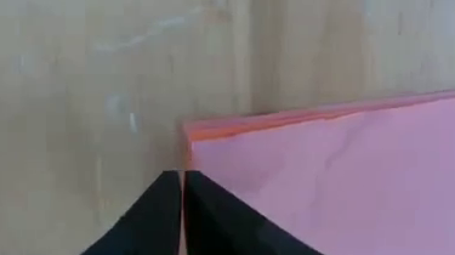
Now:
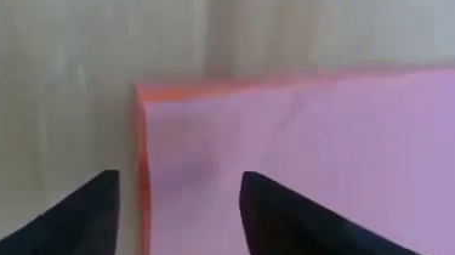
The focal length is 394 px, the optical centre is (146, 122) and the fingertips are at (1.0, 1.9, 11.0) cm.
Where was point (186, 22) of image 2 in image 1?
[228, 62]
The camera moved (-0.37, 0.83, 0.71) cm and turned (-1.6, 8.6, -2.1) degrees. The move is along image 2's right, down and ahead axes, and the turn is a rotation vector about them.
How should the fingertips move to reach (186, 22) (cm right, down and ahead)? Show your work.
In image 1: (228, 62)
Lens distortion: small
Without the rotation = (228, 62) rotated by (1.6, -8.6, 2.1) degrees = (170, 54)
Parallax in y = 54 - 22 = 32 px
Pixels from centre = 54 - 122 = -68 px
Depth = (focal length * move down - pixels from centre * move ahead) / parallax = (394 * 0.83 - (-68) * 0.71) / 32 = (327.02 - (-48.28)) / 32 = 375.3 / 32 = 11.7 cm
Right of the camera = (x - centre x) * depth / focal length = (186 - 146) * 11.7 / 394 = 1.2 cm
Down from the camera = (y - centre y) * depth / focal length = (22 - 122) * 11.7 / 394 = -3.0 cm
From the fingertips = (right, down, depth) - fingertips = (1.2, -3.0, 11.7) - (1.0, 1.9, 11.0) = (0.2, -4.9, 0.7) cm
Between the fingers? no
